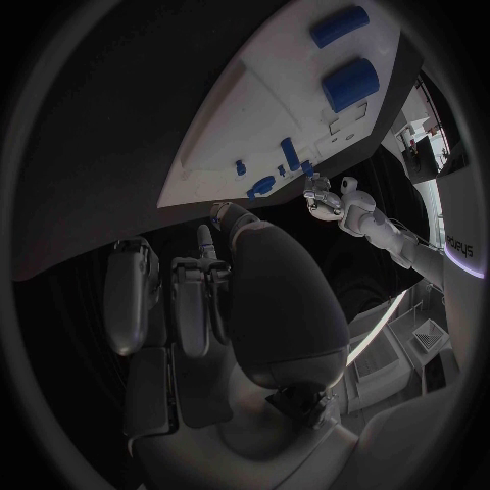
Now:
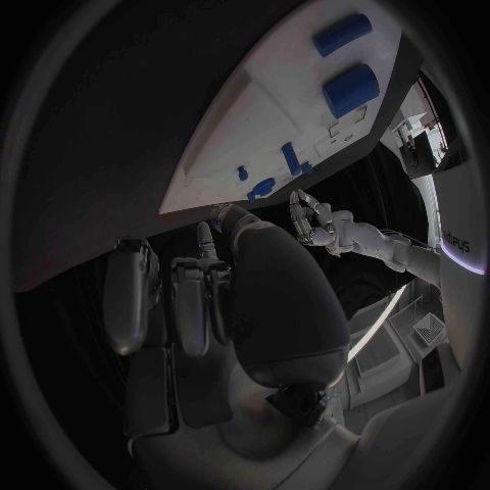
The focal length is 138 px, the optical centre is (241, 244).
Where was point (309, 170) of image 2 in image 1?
[310, 170]
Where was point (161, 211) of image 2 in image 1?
[159, 205]
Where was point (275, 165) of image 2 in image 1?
[274, 162]
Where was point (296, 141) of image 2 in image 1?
[295, 136]
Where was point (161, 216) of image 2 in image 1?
[159, 210]
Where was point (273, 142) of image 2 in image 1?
[271, 136]
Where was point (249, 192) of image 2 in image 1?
[249, 190]
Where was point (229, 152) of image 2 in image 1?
[226, 144]
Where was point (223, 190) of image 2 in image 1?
[221, 186]
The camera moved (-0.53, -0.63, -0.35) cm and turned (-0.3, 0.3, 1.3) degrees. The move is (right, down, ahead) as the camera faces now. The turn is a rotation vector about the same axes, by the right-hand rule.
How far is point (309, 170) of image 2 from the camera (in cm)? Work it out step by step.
Same point in image 1: (310, 170)
Lens distortion: too large to triangulate
Depth ≈ 29.2 cm
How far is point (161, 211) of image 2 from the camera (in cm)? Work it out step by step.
Same point in image 1: (159, 205)
Lens distortion: too large to triangulate
Depth ≈ 20.0 cm
